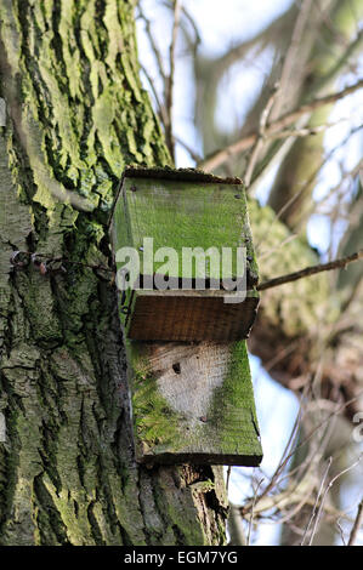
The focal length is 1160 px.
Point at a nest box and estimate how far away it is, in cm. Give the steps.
Position in the image: (187, 317)
Opposite edges: (170, 169), (199, 462)
Size in the image = √((199 − 170)² + (462 − 169)²) = 294 px
True size ≈ 34.0 cm
Depth = focal length × true size ÷ size in the image = 1160 × 34.0 ÷ 294 = 134.1 cm
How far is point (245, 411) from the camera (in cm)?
133.8
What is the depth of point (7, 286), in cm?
140.7
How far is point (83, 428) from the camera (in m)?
1.311
